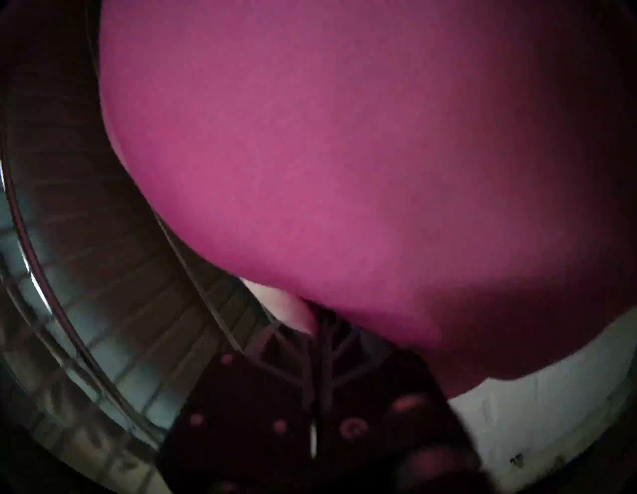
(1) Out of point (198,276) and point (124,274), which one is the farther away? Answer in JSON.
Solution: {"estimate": "point (198,276)"}
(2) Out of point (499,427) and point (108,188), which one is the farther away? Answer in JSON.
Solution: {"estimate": "point (499,427)"}
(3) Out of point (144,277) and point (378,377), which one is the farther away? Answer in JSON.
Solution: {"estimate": "point (144,277)"}
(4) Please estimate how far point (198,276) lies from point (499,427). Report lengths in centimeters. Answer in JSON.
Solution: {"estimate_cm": 116.9}
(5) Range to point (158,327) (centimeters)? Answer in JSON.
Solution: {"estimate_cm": 13.1}
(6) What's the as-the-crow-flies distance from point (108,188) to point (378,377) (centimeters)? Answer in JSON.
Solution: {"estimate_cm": 17.5}
